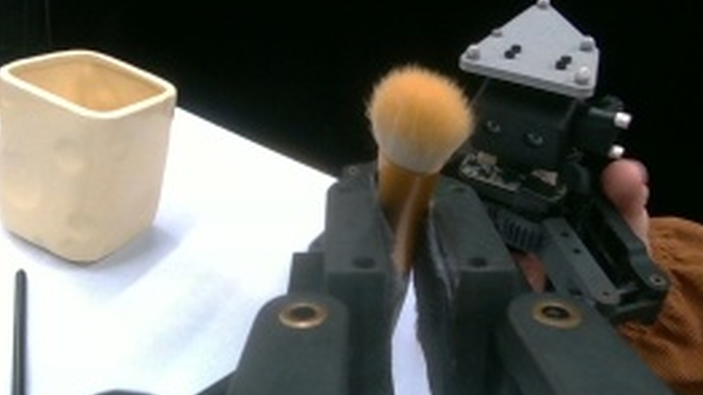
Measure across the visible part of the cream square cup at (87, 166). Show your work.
Actual span ≈ 14.0 cm
Edge pixels: (87, 52), (87, 261)
Apparent span = 261 - 52 = 209 px
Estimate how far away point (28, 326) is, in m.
0.322
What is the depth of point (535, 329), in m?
0.068
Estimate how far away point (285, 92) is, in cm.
117.6
